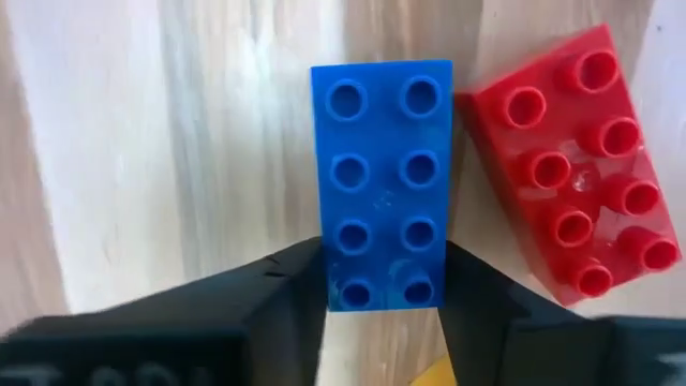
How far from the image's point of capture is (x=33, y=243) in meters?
0.12

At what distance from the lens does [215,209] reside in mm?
114

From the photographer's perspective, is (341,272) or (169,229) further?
(169,229)

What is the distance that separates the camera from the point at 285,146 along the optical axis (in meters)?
0.11

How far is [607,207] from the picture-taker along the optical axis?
0.09 meters

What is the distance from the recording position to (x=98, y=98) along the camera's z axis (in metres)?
0.11

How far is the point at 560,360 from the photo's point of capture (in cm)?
4.5

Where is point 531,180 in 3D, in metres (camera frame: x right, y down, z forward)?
(0.046, -0.004, 0.086)

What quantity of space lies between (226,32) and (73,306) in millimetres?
116

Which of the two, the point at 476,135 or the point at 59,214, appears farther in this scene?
the point at 59,214

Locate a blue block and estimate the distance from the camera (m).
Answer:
(382,183), 0.083 m

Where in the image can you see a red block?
(575,161)

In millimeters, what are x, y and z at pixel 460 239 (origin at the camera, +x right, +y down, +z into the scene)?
(37, 14, 112)

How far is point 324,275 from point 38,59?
0.357 ft

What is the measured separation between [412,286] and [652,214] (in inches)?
2.56

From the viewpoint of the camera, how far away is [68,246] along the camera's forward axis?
4.80 inches

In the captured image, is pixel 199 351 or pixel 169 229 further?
pixel 169 229

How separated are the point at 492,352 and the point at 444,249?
0.03 metres

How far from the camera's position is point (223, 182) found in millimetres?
112
